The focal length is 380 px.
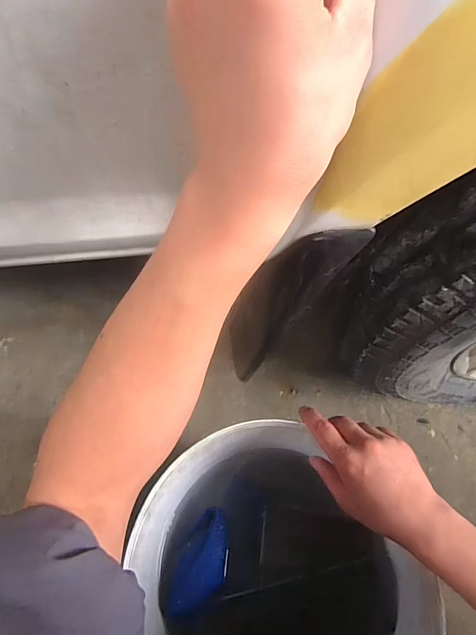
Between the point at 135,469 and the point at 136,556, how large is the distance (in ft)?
0.78

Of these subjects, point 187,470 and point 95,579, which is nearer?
point 95,579

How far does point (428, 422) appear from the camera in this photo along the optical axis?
2.602ft

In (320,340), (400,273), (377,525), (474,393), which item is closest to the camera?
(377,525)

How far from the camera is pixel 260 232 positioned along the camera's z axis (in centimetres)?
17.7

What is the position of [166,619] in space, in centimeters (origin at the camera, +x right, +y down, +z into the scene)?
(-8.4, 35.5, 44.6)

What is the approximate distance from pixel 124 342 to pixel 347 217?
167 mm

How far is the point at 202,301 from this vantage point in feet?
0.64

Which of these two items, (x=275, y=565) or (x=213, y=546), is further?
(x=275, y=565)

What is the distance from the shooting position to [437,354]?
17.80 inches

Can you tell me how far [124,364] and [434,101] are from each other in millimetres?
204

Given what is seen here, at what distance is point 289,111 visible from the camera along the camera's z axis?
0.463 feet

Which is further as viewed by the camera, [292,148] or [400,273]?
[400,273]

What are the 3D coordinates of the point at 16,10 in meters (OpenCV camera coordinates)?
(-0.106, -0.147, 0.182)

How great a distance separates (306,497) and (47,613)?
457mm

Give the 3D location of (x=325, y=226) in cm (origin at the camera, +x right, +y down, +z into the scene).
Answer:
(6.2, -6.4, 26.8)

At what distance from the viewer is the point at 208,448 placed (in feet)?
1.55

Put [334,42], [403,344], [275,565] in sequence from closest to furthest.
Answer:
[334,42] → [403,344] → [275,565]

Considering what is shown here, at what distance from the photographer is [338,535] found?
55.5 cm

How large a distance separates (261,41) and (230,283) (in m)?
0.10

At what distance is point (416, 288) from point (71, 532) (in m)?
0.35

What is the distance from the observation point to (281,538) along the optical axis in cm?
54.9

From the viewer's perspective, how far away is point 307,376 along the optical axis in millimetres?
872
